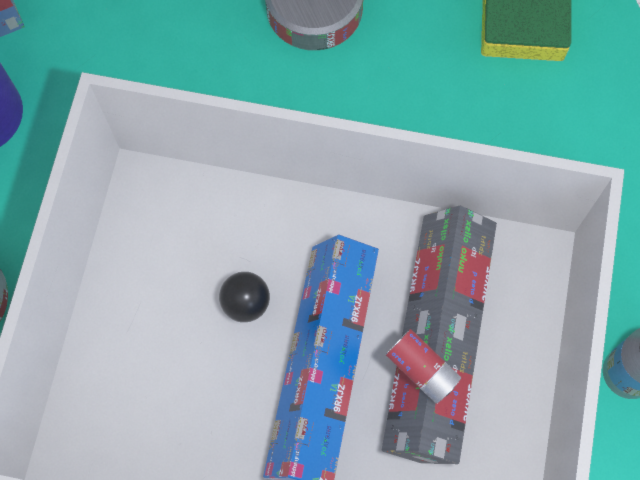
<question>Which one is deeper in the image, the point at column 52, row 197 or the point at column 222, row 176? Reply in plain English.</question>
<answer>Ranking the point at column 222, row 176 and the point at column 52, row 197 by depth, the farther comes out as the point at column 222, row 176.</answer>
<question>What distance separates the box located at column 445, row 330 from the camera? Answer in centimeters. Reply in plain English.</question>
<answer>In this image, the depth of the box located at column 445, row 330 is roughly 76.6 cm.</answer>
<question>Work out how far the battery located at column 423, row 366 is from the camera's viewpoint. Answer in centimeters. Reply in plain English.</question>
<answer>The z-distance from the camera to the battery located at column 423, row 366 is 72.7 cm.</answer>
